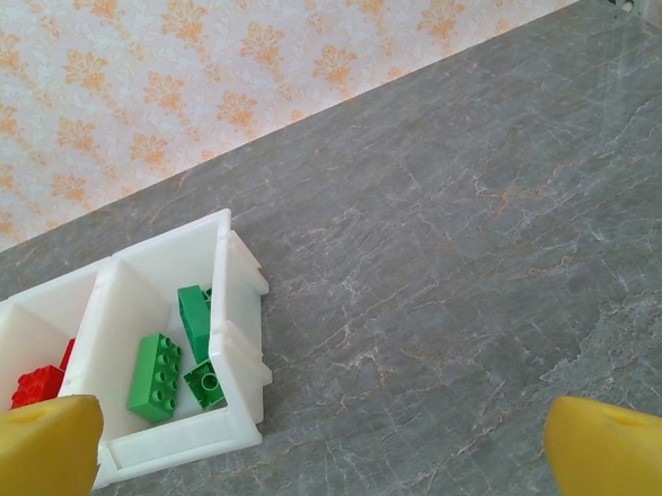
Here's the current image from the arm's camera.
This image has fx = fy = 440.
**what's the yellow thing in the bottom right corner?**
a gripper finger

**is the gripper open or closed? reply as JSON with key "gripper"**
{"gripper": "open"}

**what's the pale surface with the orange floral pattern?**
It looks like a wall covered in floral wallpaper.

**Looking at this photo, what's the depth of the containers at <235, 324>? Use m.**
The containers at <235, 324> sits about 0.310 m away.

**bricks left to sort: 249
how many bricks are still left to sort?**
249 bricks

